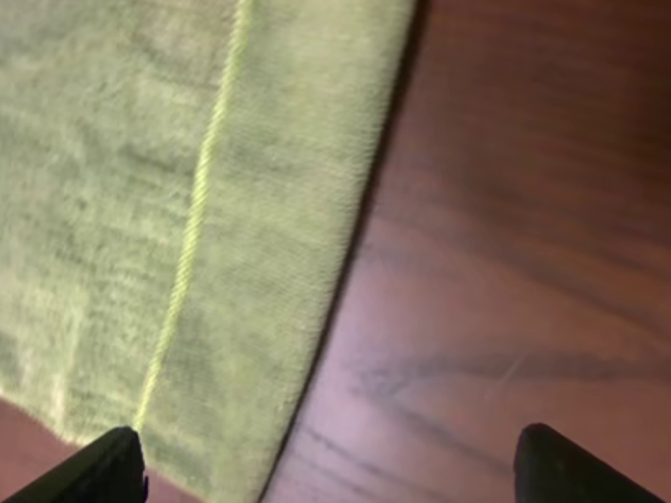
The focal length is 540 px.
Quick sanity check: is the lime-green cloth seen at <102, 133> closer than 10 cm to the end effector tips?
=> no
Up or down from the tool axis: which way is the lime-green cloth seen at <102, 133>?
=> up
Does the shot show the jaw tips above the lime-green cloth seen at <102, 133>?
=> no
